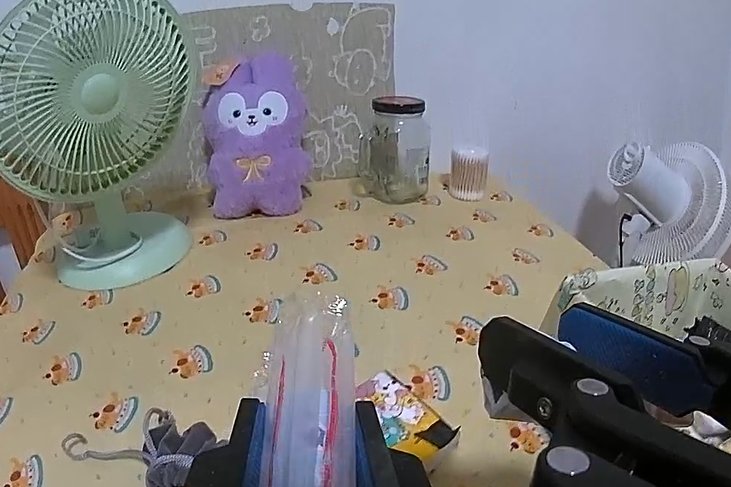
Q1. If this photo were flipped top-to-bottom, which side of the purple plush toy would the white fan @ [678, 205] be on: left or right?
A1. Right.

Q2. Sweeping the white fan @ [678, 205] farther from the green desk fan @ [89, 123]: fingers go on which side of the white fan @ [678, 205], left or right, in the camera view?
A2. Left.

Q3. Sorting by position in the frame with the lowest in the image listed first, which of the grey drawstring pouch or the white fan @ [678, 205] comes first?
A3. The grey drawstring pouch.

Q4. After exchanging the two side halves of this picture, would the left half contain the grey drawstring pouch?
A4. No.

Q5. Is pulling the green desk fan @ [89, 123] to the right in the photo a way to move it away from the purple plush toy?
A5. No.

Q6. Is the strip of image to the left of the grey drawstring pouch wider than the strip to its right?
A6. No.

